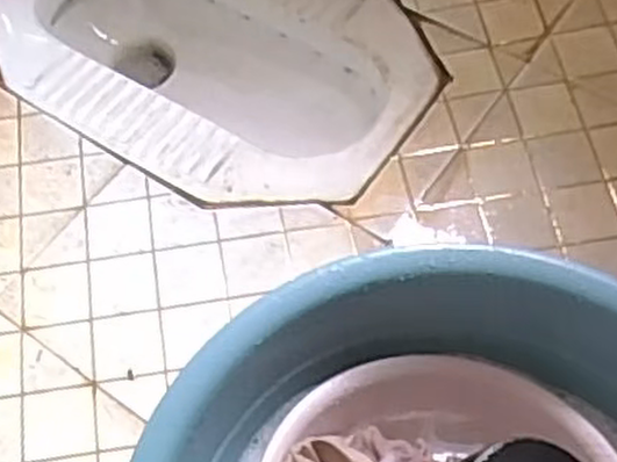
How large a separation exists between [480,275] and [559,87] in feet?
1.425

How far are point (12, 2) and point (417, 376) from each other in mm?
762

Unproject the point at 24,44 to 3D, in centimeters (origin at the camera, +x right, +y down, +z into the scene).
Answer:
(-36.2, -23.8, 111.4)

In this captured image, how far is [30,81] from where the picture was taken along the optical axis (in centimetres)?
108.1

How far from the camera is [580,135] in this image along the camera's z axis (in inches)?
40.24

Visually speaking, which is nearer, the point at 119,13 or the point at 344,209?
the point at 344,209

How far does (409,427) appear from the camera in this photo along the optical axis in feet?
2.521

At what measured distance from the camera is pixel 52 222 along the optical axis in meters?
0.971

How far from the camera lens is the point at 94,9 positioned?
4.121ft

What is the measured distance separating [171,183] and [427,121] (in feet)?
1.011

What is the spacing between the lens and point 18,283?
3.049ft

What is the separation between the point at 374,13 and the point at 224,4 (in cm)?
22.6

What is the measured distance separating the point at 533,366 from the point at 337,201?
1.011 feet

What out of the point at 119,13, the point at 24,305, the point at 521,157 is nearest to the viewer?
the point at 24,305

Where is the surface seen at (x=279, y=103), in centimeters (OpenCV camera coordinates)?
(-4.1, -17.4, 120.9)

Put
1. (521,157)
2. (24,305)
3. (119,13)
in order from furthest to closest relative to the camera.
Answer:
1. (119,13)
2. (521,157)
3. (24,305)

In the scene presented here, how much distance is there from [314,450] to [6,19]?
0.755 m

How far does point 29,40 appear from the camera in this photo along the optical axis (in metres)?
1.117

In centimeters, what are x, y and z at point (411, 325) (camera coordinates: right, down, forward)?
(8.8, 8.2, 75.9)

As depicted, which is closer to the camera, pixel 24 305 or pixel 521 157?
pixel 24 305

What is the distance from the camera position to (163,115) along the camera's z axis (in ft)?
3.483

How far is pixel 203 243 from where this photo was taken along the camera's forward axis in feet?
3.109
